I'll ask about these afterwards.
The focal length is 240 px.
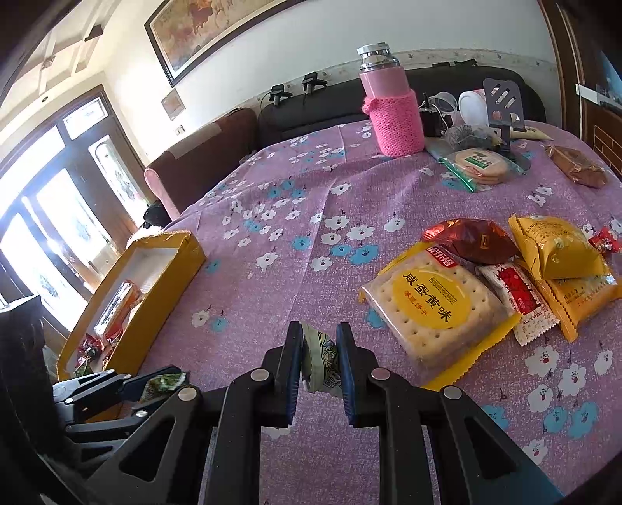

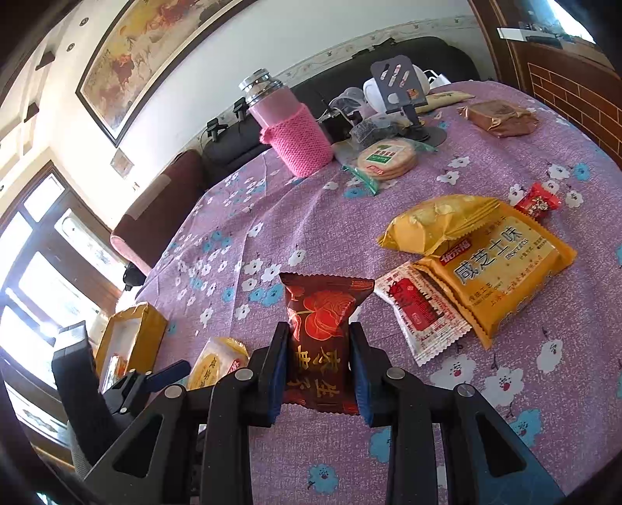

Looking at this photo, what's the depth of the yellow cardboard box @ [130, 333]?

35.3 centimetres

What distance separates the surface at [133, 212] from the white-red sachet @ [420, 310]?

155.4 centimetres

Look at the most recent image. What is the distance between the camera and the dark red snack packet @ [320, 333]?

9.8 centimetres

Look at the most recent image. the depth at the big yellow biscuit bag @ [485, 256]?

12.1 centimetres

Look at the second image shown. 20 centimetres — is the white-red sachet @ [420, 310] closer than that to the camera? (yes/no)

yes

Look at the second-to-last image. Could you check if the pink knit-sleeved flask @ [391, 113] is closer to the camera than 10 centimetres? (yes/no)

no

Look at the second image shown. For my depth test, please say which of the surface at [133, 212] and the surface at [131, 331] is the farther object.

the surface at [133, 212]

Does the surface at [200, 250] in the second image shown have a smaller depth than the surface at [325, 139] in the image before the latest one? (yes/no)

yes

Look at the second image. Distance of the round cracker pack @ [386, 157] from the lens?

25.2 centimetres

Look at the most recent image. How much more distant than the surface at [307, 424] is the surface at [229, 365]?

3.8 centimetres

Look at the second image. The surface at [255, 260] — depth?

27.6 centimetres

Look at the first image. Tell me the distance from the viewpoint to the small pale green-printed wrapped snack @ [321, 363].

10.1 centimetres

